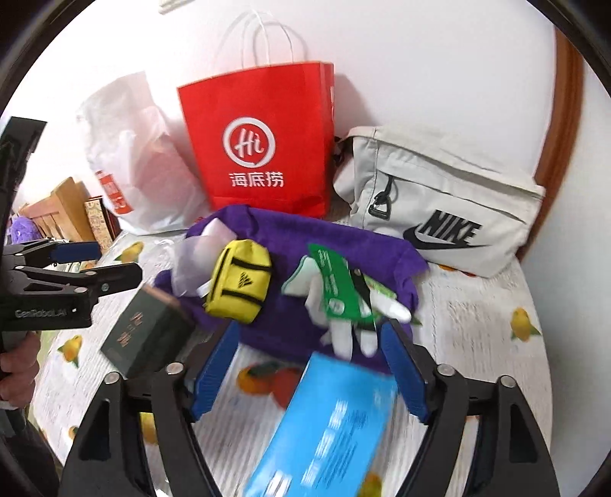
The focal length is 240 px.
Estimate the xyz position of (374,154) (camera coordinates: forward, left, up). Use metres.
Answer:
(0.294, -0.088, 0.146)

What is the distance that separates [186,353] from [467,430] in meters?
0.362

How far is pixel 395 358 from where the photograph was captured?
94 mm

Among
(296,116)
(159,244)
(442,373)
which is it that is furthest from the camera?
(159,244)

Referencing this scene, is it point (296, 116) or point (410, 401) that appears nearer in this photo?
point (410, 401)

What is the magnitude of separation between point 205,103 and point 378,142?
26.1 centimetres

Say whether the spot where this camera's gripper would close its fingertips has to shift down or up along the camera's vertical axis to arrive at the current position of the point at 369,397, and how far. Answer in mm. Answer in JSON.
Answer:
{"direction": "down", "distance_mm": 81}

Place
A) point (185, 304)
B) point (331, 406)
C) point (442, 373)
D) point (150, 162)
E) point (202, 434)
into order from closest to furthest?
1. point (442, 373)
2. point (331, 406)
3. point (202, 434)
4. point (185, 304)
5. point (150, 162)

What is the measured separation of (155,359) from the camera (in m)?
0.214

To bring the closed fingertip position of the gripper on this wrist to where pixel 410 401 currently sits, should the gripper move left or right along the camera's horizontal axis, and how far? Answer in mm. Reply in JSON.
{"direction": "right", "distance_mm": 36}

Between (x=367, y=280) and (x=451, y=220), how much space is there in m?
0.149

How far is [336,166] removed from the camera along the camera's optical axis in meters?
0.375

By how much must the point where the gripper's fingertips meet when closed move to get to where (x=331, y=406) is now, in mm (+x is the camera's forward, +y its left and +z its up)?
(39, -16, -85)

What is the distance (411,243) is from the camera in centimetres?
33.0

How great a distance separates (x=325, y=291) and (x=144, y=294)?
0.229m

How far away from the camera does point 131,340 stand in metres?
0.201

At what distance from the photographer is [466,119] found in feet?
1.031

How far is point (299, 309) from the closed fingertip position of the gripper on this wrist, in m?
0.170

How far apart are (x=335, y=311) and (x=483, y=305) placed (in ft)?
0.839

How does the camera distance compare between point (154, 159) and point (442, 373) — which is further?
point (154, 159)

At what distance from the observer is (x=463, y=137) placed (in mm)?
342

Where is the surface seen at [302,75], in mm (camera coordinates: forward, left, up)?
(236, 11, 239)

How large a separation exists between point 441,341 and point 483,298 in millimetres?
121

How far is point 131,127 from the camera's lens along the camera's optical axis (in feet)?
0.804

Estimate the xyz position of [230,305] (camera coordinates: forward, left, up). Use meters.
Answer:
(0.264, 0.095, -0.053)

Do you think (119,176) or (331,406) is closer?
(331,406)

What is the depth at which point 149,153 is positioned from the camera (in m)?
0.300
